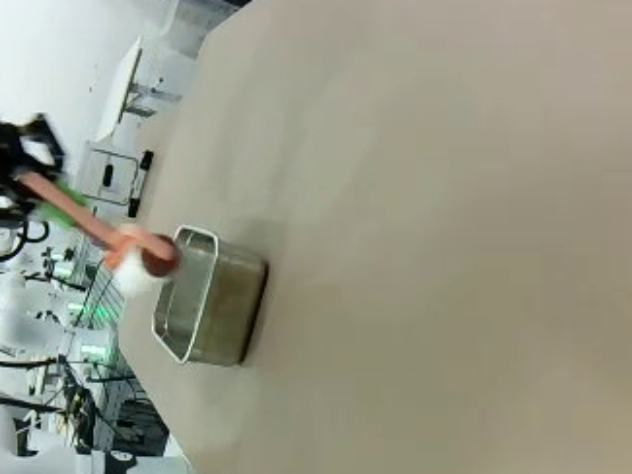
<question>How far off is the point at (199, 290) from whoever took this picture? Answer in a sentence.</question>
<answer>The camera sees the point at (199, 290) at a depth of 786 millimetres.</answer>
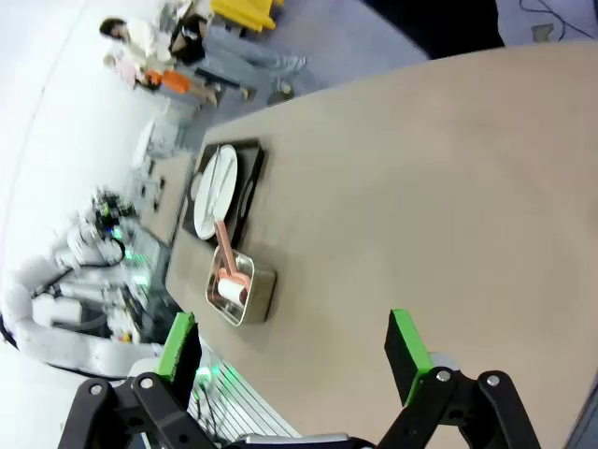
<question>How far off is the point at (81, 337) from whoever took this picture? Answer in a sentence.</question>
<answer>The camera sees the point at (81, 337) at a depth of 831 millimetres.</answer>
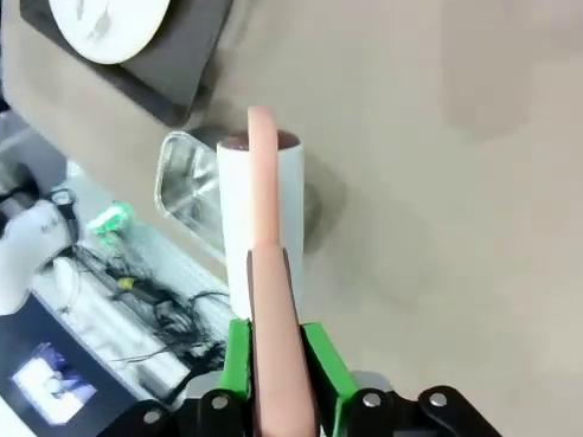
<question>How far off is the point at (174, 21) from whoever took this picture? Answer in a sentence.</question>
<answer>The camera sees the point at (174, 21) at a depth of 429 millimetres.</answer>
